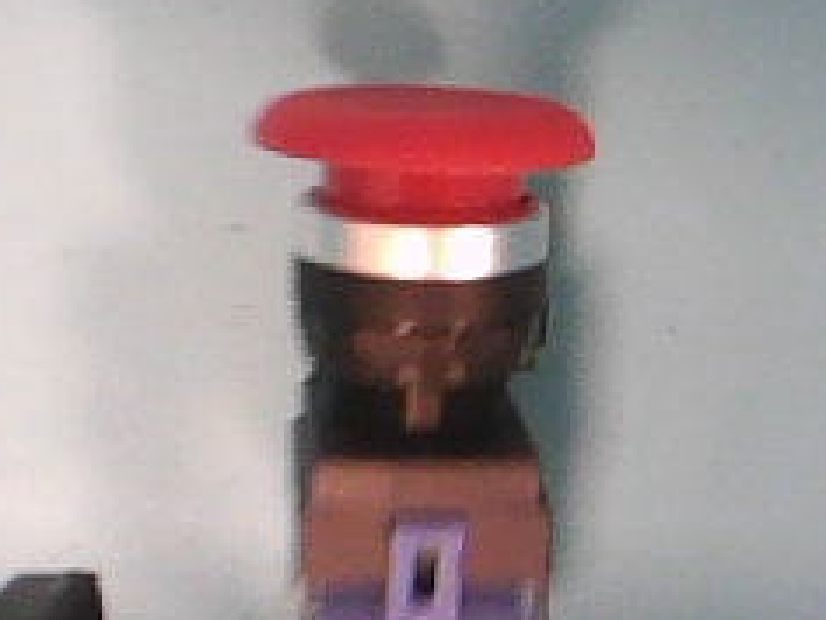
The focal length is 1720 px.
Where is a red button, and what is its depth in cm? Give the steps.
Pixel: (418, 152)
Edge pixels: (278, 154), (593, 154)
Apparent size = 593 - 278 = 315 px
True size ≈ 3.6 cm
Distance = focal length · true size / apparent size = 1720 · 3.6 / 315 = 19.7 cm
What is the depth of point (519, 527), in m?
0.203
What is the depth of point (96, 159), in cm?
22.9
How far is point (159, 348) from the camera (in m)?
0.233
